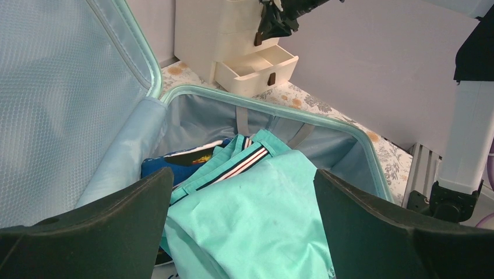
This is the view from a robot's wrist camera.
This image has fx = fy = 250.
> Is the teal garment at pixel (244, 229) inside 70 mm of the manipulator's finger tips?
no
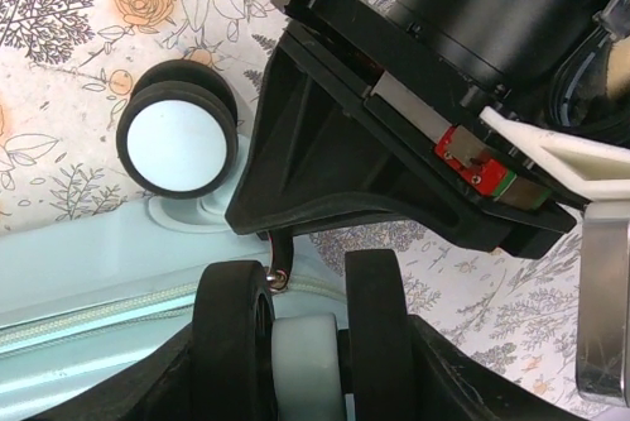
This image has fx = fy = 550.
> Is the caster at pixel (380, 333) inside 20 mm of the manipulator's finger tips?
no
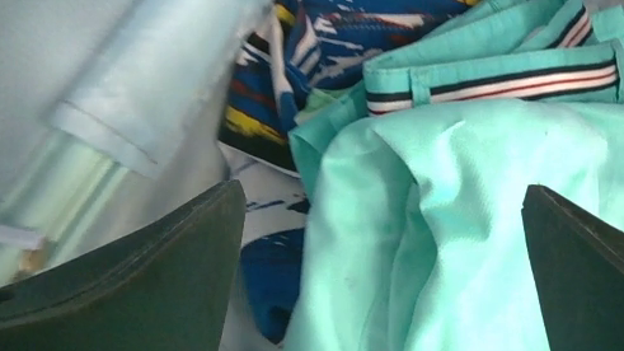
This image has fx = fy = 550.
> Is the teal cloth at pixel (416, 342) inside 200 mm of the manipulator's finger tips?
yes
